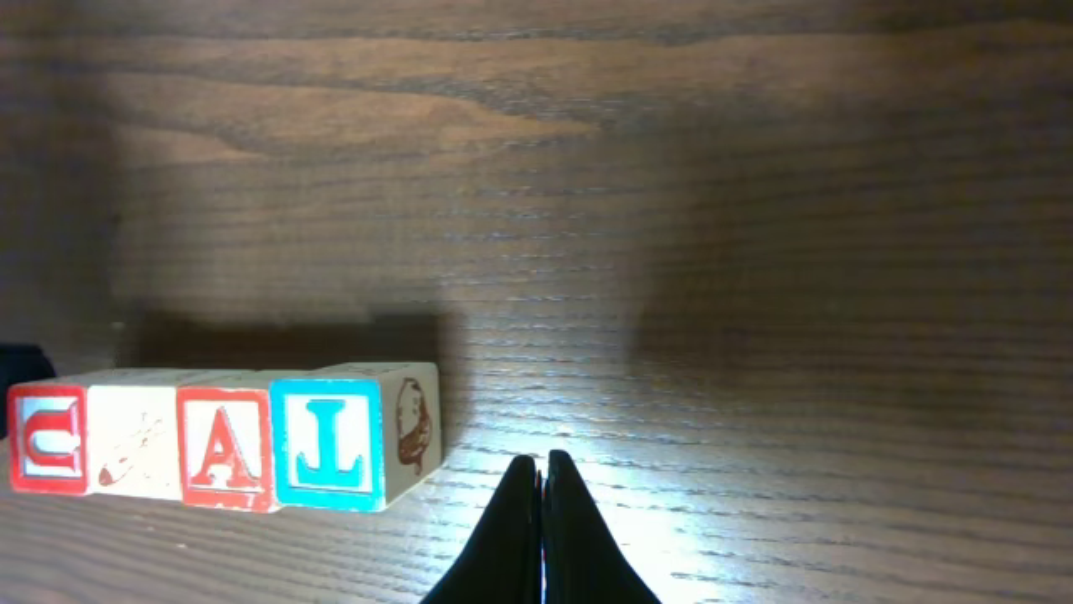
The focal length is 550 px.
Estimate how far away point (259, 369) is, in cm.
16.5
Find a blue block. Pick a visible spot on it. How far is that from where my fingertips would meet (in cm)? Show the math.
Where the fingertips would meet: at (530, 499), depth: about 9.5 cm
Blue block: at (326, 410), depth: about 12.4 cm
Forward = object depth - fingertip depth = 12.4 - 9.5 = 2.9 cm
Right of the fingertips: about -4.7 cm
Down from the fingertips: about -1.0 cm
Distance = sqrt(forward^2 + right^2 + down^2) = sqrt(2.9^2 + (-4.7)^2 + (-1.0)^2) = 5.6 cm
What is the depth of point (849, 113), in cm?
12.1
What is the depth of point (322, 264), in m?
0.159
